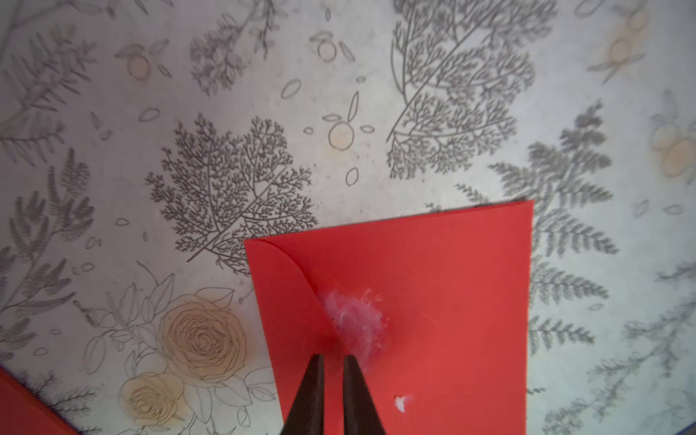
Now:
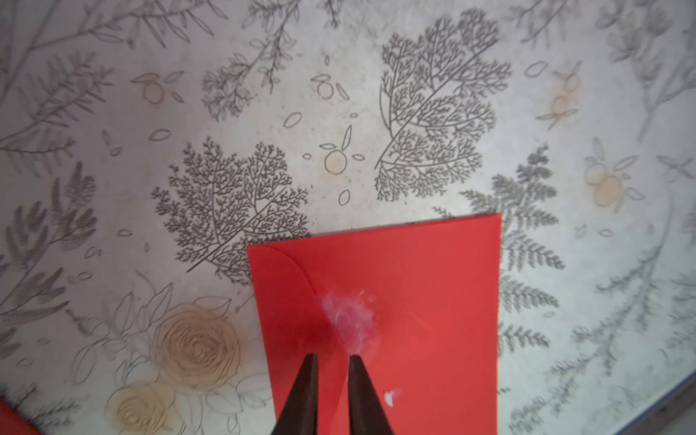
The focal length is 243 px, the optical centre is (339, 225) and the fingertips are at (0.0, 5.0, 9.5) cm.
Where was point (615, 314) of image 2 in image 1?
[680, 306]
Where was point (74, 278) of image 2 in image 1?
[77, 269]
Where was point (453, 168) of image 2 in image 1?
[481, 137]
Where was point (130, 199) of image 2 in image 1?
[125, 186]
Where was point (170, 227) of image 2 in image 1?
[167, 215]
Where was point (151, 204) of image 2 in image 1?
[146, 191]
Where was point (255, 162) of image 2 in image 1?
[252, 140]
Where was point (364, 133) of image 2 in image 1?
[374, 99]
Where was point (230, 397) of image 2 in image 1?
[239, 389]
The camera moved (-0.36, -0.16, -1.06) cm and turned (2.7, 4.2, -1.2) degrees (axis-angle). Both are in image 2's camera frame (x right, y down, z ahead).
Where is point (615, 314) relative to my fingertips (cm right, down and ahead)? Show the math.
Same point in image 1: (680, 306)
Lens distortion: small
Corrected for the turn = (680, 306) rotated by (-2.7, -4.2, 1.2) degrees = (635, 317)
Disparity in x = 635 − 615 = 20 px
Pixels from centre = 635 − 339 = 296 px
Depth = (focal length × move right − pixels from centre × move ahead) / disparity = (243 × (-0.36) − 296 × (-1.06)) / 20 = (-87.48 − (-313.76)) / 20 = 226.28 / 20 = 11.3 cm
Right of the camera ≈ 12.9 cm
Down from the camera ≈ 3.8 cm
Offset = (right, down, depth) − fingertips = (12.9, 3.8, 11.3) − (0.0, 5.0, 9.5) = (12.9, -1.2, 1.8) cm
Between the fingers? no
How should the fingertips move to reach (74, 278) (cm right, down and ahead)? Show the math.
Same point in image 1: (77, 269)
Lens distortion: small
Corrected for the turn = (77, 269) rotated by (-2.7, -4.2, 1.2) degrees = (31, 279)
Disparity in x = 31 − 74 = -43 px
Pixels from centre = 31 − 339 = -308 px
Depth = (focal length × move right − pixels from centre × move ahead) / disparity = (243 × (-0.36) − (-308) × (-1.06)) / (-43) = (-87.48 − 326.48) / (-43) = -413.96 / (-43) = 9.6 cm
Right of the camera ≈ -10.5 cm
Down from the camera ≈ 1.9 cm
Offset = (right, down, depth) − fingertips = (-10.5, 1.9, 9.6) − (0.0, 5.0, 9.5) = (-10.5, -3.1, 0.1) cm
Between the fingers? no
